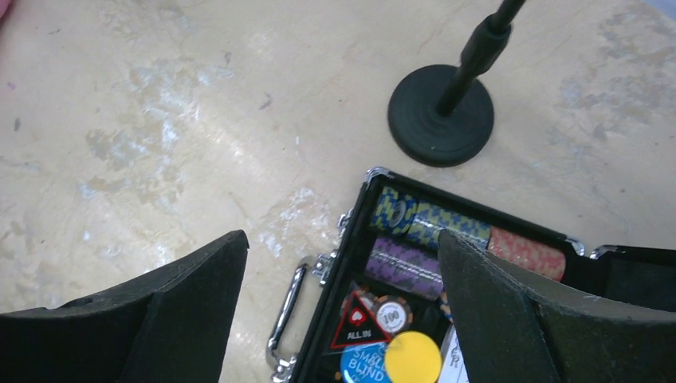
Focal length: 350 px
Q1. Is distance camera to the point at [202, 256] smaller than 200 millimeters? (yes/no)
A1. yes

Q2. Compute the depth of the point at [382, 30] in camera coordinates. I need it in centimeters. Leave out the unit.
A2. 38.6

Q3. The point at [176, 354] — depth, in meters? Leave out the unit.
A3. 0.088

